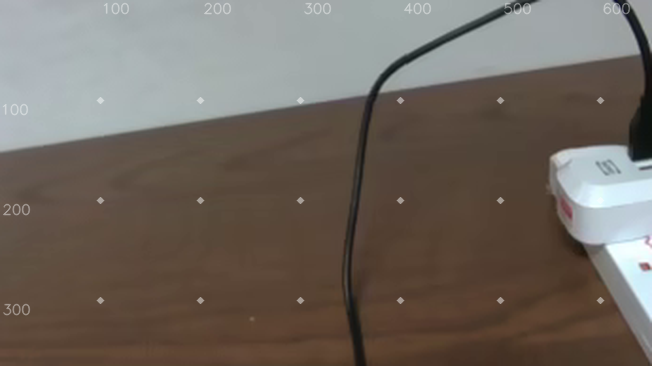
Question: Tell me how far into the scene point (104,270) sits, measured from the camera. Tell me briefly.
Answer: I'd say 439 millimetres.

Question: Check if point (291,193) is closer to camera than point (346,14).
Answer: Yes

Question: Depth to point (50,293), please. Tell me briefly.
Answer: Around 426 millimetres.

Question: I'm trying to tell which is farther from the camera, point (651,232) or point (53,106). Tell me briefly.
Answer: Probably point (53,106).

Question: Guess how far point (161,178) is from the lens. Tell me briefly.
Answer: It's 546 millimetres away.

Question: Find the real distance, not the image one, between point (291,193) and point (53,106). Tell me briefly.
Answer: Approximately 309 millimetres.

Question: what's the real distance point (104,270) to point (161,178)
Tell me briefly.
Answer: Around 127 millimetres.

